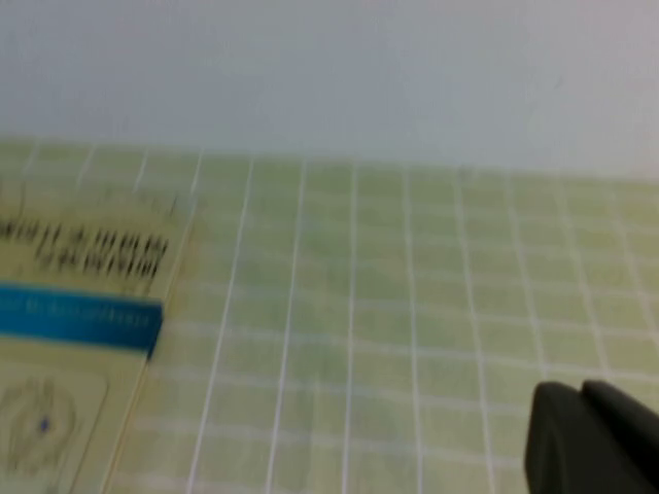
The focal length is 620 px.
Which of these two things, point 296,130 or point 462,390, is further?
point 296,130

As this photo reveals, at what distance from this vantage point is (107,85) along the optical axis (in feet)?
1.787

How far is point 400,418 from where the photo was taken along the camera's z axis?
43.2 centimetres

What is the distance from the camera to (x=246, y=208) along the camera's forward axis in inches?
21.67

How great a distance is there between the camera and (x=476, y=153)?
1.975 feet

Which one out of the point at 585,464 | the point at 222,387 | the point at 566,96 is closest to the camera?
the point at 585,464

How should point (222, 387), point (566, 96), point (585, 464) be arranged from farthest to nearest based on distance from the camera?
point (566, 96) → point (222, 387) → point (585, 464)

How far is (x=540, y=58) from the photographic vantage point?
51.6 cm

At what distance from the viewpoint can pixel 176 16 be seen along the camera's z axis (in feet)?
1.604

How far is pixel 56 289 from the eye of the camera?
450 millimetres

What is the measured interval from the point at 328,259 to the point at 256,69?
0.172 m

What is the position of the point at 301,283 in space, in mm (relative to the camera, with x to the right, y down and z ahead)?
(-21, 18, 501)

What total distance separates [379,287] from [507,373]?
0.117m

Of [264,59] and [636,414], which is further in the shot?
[264,59]

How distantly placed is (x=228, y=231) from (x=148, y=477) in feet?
0.704

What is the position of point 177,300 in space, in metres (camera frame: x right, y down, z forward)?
(-0.115, 0.030, 0.479)

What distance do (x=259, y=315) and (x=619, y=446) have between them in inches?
15.60

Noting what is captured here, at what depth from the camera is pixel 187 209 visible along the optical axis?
0.514m

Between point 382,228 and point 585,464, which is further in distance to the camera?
point 382,228

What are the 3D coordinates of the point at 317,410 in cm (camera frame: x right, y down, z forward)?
(-0.7, 10.3, 43.0)

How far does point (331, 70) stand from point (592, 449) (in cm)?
47.7

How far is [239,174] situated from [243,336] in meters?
0.179

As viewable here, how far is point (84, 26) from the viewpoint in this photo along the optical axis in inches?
19.54
